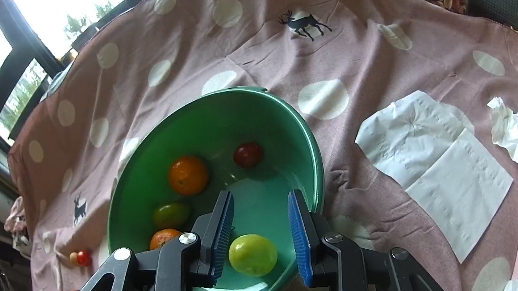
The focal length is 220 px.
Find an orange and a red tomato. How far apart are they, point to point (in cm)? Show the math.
Orange: pixel (188, 172), depth ≈ 22.3 cm
Red tomato: pixel (249, 154), depth ≈ 22.5 cm
Difference in the image plane ≈ 6.6 cm
Depth difference = 22.5 - 22.3 = 0.2 cm
Straight-line distance = sqrt(difference in the image plane^2 + depth difference^2) = sqrt(6.6^2 + 0.2^2) = 6.6 cm
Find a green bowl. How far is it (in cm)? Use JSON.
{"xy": [213, 125], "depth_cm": 23.0}
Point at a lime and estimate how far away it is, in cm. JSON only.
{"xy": [172, 215], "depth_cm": 21.2}
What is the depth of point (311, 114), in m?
0.254
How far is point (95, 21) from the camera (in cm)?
83.7
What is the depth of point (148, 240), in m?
0.197
